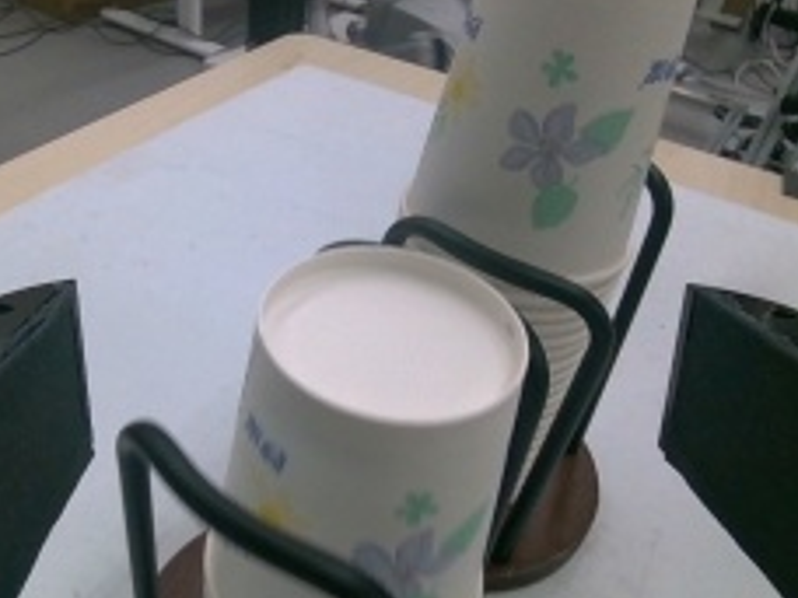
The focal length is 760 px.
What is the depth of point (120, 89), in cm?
208.7
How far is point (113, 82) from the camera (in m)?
2.110
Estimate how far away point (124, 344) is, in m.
0.349
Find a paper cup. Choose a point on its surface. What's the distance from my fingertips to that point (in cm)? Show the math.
Where the fingertips would meet: at (373, 368), depth ≈ 11.4 cm
Paper cup: at (540, 134), depth ≈ 19.3 cm
Ahead = object depth - fingertip depth = 19.3 - 11.4 = 7.9 cm
Right of the fingertips ≈ 4.9 cm
Down from the fingertips ≈ -5.4 cm
Distance = sqrt(ahead^2 + right^2 + down^2) = sqrt(7.9^2 + 4.9^2 + (-5.4)^2) = 10.8 cm
